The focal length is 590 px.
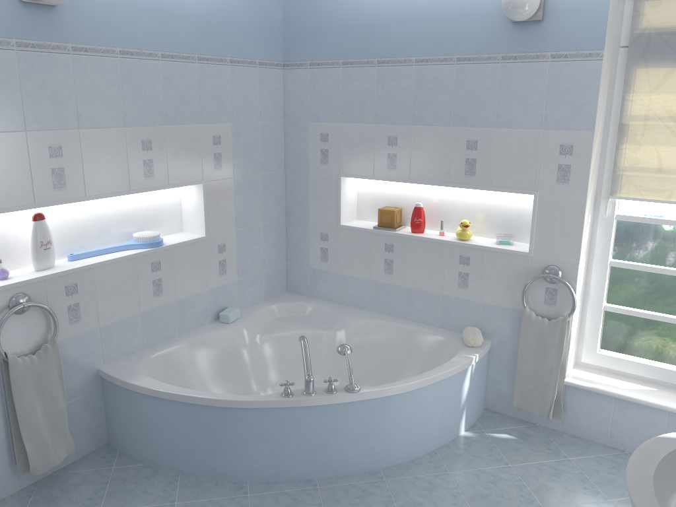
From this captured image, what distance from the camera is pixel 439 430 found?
313 cm

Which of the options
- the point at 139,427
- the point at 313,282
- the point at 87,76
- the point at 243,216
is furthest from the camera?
the point at 313,282

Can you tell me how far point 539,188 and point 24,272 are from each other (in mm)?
2606

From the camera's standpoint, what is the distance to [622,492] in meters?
2.80

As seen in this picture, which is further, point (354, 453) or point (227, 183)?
point (227, 183)

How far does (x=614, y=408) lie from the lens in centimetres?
311

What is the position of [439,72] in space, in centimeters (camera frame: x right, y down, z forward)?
(57, -101, 328)

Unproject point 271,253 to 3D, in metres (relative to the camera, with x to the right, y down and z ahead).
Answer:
(-0.46, 0.00, 4.07)

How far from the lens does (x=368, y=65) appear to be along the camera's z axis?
3526 millimetres

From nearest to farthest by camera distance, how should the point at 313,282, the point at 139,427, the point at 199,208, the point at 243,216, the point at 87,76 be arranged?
1. the point at 87,76
2. the point at 139,427
3. the point at 199,208
4. the point at 243,216
5. the point at 313,282

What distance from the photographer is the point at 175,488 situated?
2811 millimetres

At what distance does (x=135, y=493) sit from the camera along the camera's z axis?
277 centimetres

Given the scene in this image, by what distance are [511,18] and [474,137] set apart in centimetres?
64

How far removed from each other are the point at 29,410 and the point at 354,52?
2617mm

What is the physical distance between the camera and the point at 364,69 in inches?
140

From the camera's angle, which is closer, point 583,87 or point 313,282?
point 583,87

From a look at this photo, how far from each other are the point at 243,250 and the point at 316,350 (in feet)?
2.64

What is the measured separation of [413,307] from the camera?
3696 mm

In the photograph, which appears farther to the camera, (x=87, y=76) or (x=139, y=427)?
(x=139, y=427)

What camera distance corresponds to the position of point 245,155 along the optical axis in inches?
146

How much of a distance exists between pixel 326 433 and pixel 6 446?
1.48m

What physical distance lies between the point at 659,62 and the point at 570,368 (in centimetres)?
165

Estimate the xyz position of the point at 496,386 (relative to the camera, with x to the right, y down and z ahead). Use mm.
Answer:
(944, 791, 3482)
